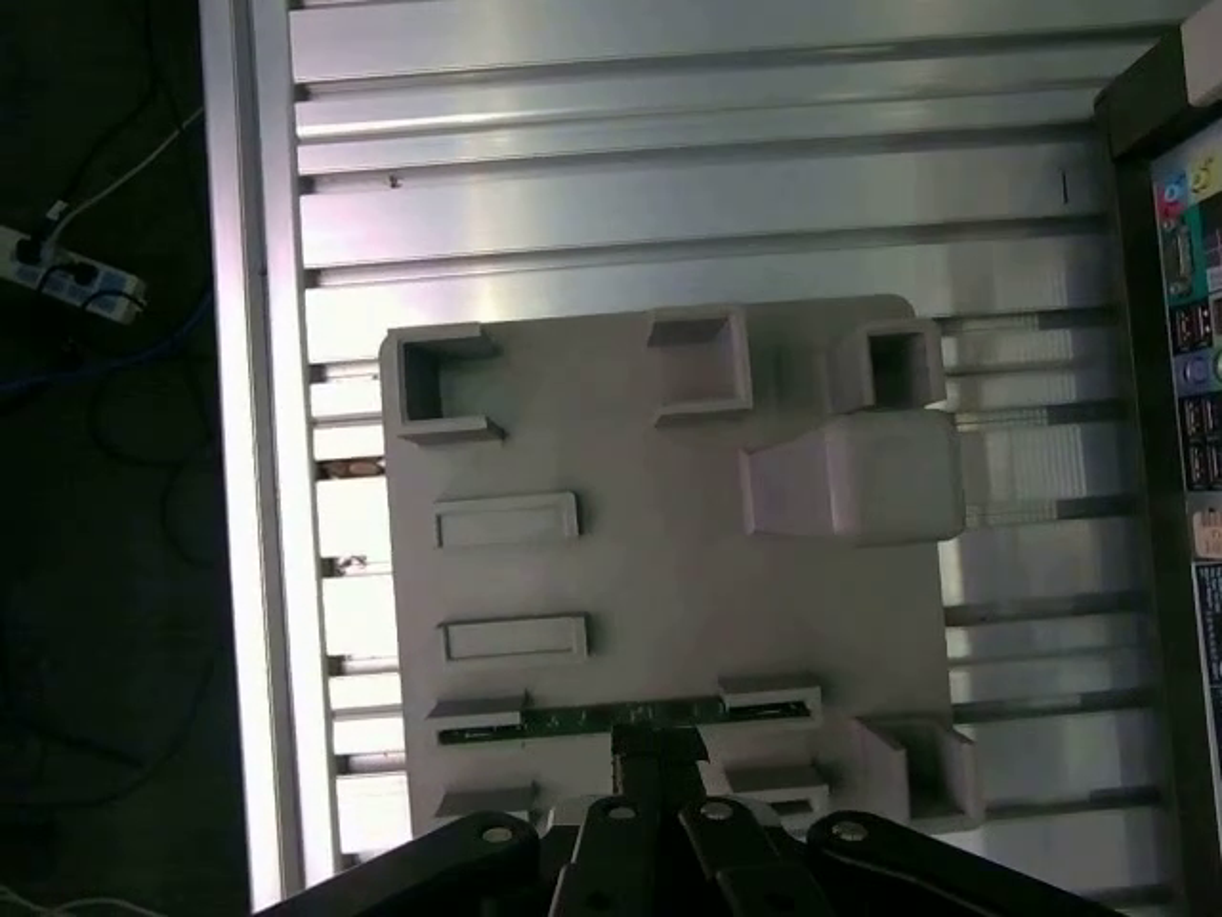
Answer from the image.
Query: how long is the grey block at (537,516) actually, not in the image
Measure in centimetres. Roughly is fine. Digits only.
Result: 5
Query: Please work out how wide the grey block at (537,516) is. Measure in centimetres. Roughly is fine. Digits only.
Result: 2
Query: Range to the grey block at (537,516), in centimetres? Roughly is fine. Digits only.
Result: 29
